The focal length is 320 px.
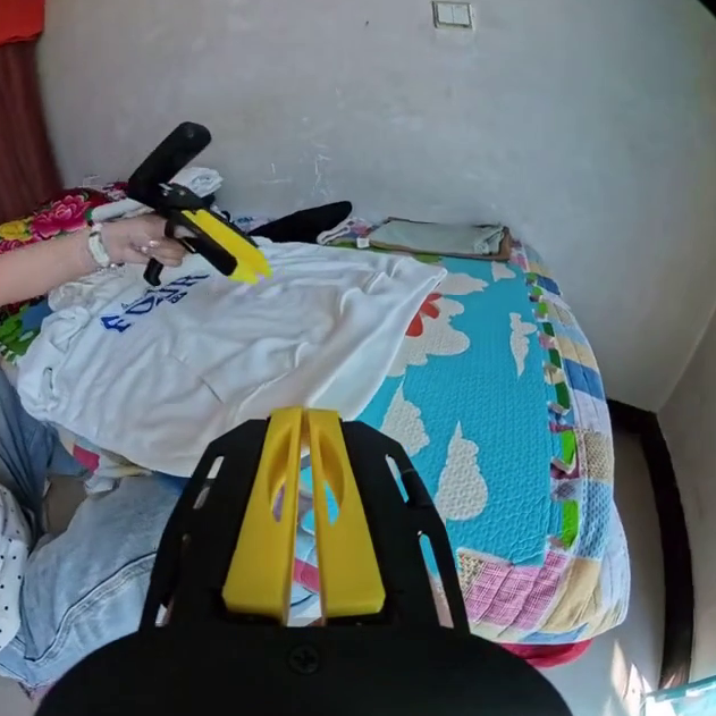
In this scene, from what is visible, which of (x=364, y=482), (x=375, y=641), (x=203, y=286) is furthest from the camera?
(x=203, y=286)

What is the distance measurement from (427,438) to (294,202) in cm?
111.4

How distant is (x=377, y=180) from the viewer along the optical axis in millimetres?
1040

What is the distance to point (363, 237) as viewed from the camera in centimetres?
89.2

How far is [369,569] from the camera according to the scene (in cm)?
6.0

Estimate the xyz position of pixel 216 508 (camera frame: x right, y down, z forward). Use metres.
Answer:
(-0.034, 0.036, 0.067)

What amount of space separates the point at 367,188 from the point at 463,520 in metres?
1.090

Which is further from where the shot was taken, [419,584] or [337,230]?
[337,230]

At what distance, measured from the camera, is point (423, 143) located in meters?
0.930

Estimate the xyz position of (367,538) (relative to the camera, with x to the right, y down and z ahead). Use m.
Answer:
(0.003, 0.041, 0.067)

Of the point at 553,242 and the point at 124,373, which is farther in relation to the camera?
the point at 553,242

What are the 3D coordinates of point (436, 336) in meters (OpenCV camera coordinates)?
(0.116, -0.033, 0.475)

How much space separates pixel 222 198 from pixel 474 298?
1.122 metres

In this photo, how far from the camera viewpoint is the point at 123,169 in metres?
1.160

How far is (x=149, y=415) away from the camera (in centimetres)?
34.3

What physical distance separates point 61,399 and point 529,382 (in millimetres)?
703

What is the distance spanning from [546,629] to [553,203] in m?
1.139

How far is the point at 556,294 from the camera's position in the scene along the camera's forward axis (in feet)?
2.404

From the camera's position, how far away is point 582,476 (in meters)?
0.294

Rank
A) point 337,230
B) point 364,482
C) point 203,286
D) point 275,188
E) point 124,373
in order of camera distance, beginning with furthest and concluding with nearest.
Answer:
point 275,188, point 337,230, point 203,286, point 124,373, point 364,482

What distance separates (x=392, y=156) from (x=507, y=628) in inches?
46.80

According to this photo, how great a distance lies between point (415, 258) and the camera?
0.790m

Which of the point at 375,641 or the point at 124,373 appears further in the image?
the point at 124,373
